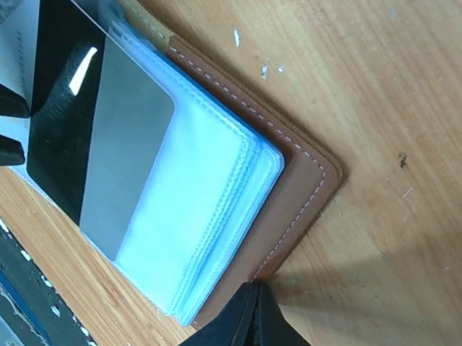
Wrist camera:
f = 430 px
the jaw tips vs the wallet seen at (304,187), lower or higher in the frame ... lower
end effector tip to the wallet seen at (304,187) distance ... 5.0 cm
